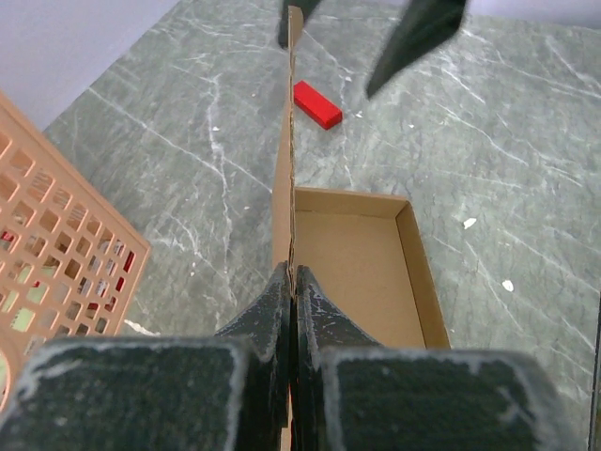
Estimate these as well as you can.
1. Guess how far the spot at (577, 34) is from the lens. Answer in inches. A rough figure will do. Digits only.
20
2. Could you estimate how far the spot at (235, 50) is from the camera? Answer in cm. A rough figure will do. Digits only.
58
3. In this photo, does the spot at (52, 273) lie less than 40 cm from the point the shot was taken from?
yes
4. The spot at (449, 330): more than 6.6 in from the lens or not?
yes
